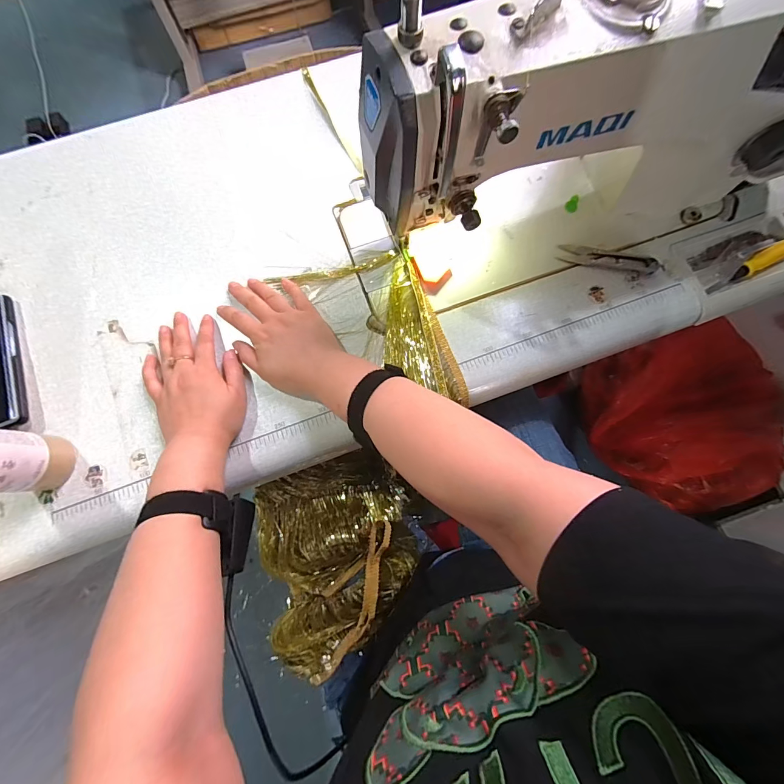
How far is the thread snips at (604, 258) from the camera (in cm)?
45.3
